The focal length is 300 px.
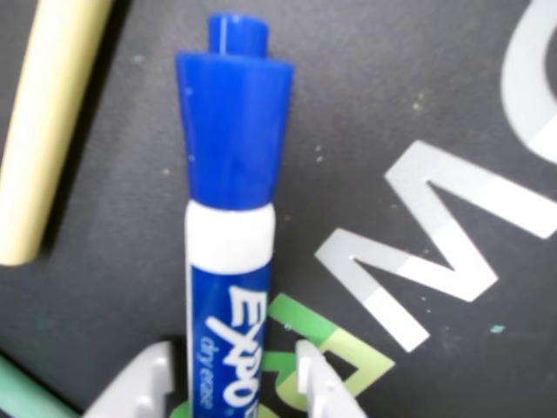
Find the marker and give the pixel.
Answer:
(231, 173)

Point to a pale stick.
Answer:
(48, 131)

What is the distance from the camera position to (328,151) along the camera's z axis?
0.204ft

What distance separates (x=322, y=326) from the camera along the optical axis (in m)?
0.081

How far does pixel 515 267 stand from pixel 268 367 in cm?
6.9

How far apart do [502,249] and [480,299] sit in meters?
0.014

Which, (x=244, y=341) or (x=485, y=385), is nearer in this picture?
(x=244, y=341)

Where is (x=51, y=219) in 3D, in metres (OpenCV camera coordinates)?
(-0.052, 0.002, 0.070)

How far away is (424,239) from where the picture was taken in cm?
7.0

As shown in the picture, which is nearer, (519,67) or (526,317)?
(519,67)

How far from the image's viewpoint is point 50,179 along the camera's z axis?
61 millimetres

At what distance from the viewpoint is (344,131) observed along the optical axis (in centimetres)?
6.0

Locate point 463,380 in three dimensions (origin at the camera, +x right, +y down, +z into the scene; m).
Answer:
(0.054, 0.048, 0.087)

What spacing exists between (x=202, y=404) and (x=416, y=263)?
5.9 centimetres

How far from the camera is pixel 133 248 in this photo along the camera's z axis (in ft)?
0.238

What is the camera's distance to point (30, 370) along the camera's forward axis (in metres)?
0.091

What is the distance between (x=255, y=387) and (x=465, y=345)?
57mm

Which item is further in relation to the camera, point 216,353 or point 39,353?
point 39,353

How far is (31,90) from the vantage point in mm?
52
